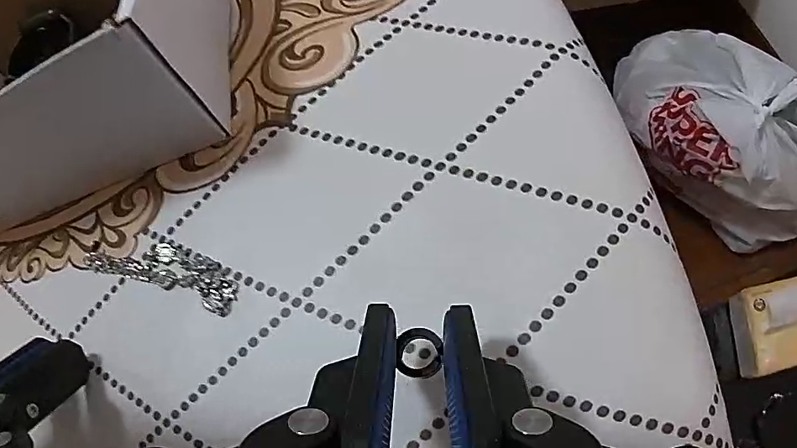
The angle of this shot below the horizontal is 65 deg.
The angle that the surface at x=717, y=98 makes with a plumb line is 61 deg.
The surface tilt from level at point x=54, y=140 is 89 deg.
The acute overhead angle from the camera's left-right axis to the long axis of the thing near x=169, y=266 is 14 deg.
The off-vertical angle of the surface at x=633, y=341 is 90 deg.
